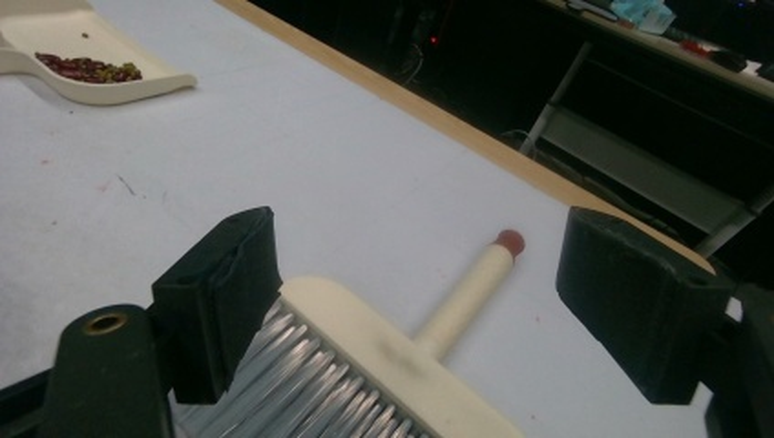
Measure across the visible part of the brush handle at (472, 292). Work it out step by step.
Real size ≈ 2.1 cm
Edge pixels: (458, 281), (484, 302)
Size in pixels = √((484 - 458)² + (302 - 281)²) = 33 px
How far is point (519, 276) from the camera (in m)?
0.303
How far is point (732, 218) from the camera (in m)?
1.406
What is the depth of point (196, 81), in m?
0.369
